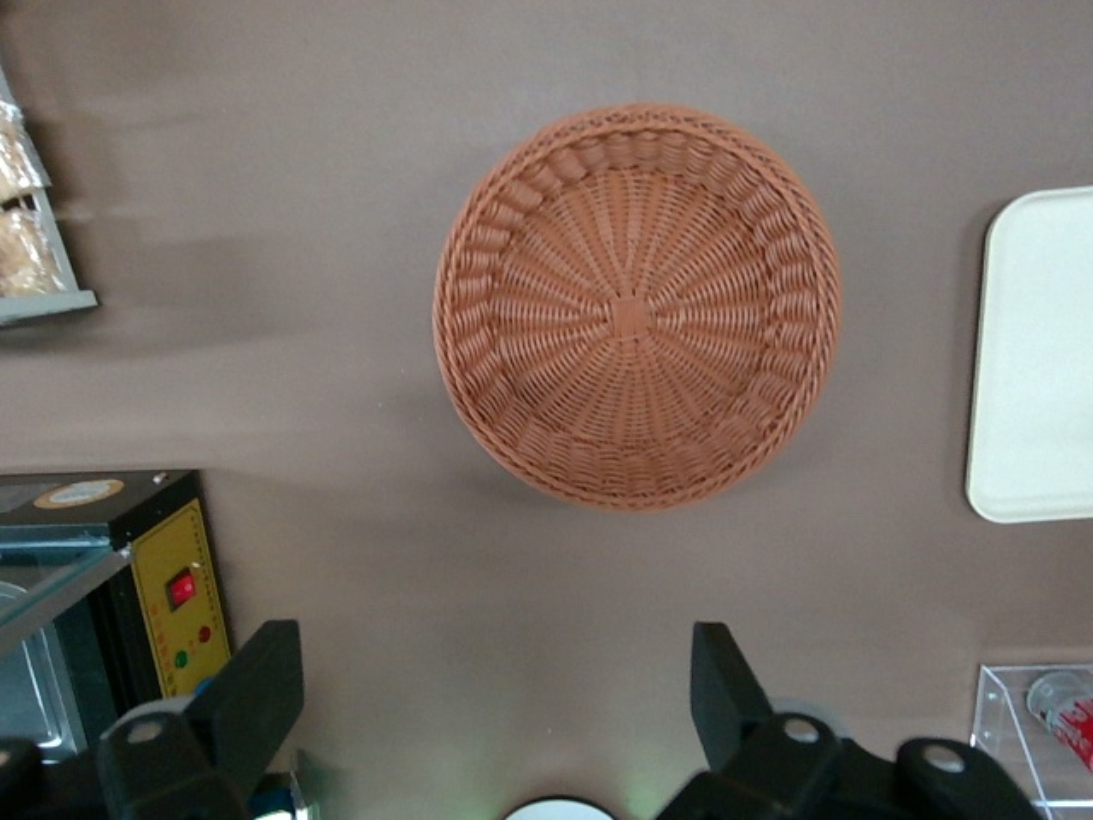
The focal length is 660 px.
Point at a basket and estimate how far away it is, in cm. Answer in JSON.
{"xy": [636, 308], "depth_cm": 51.9}
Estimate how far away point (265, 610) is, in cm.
62.3
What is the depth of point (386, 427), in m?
0.569
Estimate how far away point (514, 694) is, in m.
0.635
